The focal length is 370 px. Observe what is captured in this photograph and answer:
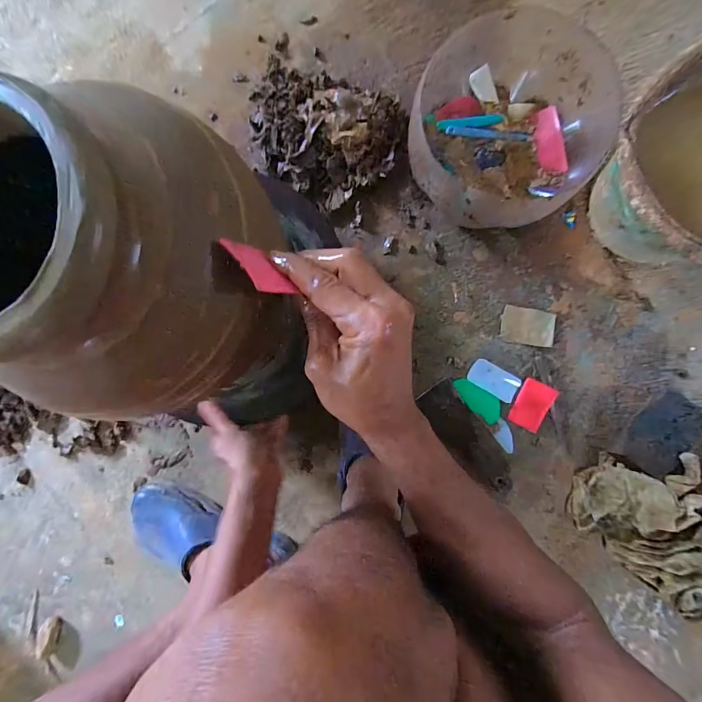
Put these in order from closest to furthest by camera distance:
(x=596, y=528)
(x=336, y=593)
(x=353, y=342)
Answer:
(x=336, y=593) < (x=353, y=342) < (x=596, y=528)

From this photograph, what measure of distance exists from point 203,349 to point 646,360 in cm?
62.1

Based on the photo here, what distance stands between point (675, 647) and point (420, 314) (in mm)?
612

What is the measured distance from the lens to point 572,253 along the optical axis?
56.7cm

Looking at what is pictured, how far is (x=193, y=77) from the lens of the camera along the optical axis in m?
0.598

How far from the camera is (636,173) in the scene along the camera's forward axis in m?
0.408

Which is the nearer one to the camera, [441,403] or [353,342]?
[353,342]

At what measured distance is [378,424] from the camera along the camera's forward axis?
25.5 cm

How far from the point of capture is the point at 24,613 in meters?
0.593

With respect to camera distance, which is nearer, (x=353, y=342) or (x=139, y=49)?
(x=353, y=342)

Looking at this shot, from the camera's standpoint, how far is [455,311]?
1.883 feet

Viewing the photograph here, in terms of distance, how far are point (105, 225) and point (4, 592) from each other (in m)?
0.754

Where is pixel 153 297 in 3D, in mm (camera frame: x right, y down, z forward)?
(-118, -32, 221)

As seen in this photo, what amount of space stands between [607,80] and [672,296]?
31.4 cm

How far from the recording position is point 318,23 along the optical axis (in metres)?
0.595

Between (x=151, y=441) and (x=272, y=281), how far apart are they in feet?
1.593

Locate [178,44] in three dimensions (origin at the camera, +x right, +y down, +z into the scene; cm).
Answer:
(-27.5, -48.8, 59.7)

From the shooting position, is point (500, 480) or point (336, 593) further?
point (500, 480)

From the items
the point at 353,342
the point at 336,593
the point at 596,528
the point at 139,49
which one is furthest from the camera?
the point at 139,49

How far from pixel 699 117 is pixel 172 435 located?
855 millimetres

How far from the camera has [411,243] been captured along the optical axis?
0.576m

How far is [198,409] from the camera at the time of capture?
48.3 centimetres

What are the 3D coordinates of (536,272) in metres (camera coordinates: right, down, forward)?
(0.284, -0.119, 0.573)
